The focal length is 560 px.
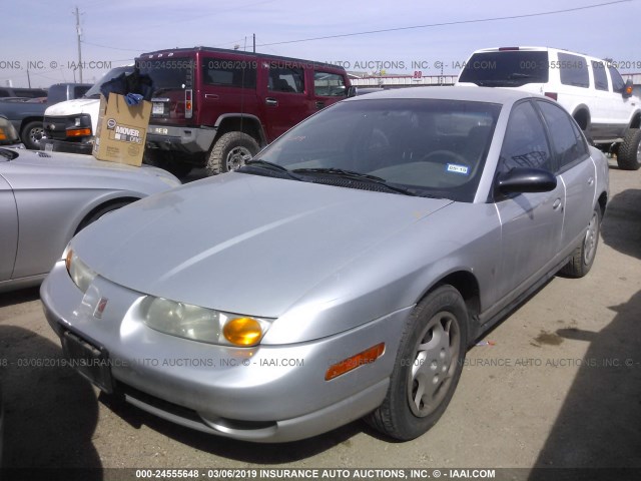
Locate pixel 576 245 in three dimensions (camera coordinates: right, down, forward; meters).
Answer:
(1.98, 0.03, 4.30)

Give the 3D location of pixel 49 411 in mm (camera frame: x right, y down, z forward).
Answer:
(-1320, 832, 2711)

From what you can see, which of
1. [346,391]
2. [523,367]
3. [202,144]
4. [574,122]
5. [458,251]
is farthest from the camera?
[202,144]

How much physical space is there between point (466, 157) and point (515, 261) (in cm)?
64

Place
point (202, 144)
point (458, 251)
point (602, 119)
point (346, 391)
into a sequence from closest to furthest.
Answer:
point (346, 391) < point (458, 251) < point (202, 144) < point (602, 119)

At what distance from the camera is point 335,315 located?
2.02 meters

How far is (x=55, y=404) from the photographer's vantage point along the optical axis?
2.77 m

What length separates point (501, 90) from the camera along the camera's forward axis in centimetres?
373

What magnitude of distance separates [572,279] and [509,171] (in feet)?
7.44

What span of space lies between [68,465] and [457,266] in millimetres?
1894

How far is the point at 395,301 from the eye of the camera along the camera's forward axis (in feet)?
7.29

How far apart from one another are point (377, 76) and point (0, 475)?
3154 cm

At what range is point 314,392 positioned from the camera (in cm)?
201

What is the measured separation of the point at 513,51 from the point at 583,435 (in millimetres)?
7373

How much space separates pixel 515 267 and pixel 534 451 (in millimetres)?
1023

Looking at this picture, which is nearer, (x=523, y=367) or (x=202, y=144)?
(x=523, y=367)

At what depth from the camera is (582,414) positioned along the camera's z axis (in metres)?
2.82

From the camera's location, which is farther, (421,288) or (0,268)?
(0,268)

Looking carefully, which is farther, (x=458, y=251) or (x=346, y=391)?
(x=458, y=251)

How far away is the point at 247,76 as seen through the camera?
830 cm

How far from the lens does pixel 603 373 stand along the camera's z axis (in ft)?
10.6

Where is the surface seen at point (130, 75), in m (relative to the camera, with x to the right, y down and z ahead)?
(-2.75, -2.39, 8.08)

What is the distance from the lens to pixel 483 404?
9.45ft
